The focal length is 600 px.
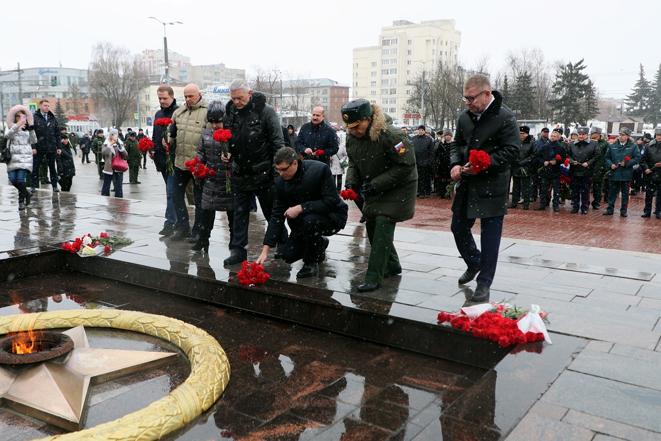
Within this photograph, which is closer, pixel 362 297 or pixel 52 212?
pixel 362 297

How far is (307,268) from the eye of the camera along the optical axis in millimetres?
5984

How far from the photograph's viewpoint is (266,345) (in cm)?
464

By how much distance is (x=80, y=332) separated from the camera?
14.8 ft

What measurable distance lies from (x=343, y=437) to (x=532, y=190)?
13.1 m

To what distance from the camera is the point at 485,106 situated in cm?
513

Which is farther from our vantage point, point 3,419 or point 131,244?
point 131,244

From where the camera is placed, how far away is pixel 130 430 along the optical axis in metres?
3.02

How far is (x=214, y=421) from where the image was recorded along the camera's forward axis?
3369mm

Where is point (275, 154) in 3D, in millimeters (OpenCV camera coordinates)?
(-528, -635, 5726)

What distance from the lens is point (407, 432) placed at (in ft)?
10.7

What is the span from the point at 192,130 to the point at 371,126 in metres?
2.85

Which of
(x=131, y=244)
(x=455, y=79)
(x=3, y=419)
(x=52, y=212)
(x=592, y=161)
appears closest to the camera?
(x=3, y=419)

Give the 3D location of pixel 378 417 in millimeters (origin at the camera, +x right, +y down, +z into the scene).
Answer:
(279, 1142, 3433)

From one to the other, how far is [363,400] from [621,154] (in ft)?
36.5

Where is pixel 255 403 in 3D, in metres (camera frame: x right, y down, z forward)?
(-0.46, 1.12, 3.61)

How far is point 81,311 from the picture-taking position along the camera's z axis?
5.07 meters

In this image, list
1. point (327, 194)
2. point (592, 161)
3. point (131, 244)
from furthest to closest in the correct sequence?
point (592, 161), point (131, 244), point (327, 194)

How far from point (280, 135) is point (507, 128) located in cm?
234

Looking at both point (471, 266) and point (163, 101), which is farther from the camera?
point (163, 101)

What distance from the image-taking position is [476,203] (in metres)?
5.18

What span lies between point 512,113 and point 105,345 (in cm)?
387

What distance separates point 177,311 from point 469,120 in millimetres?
3158
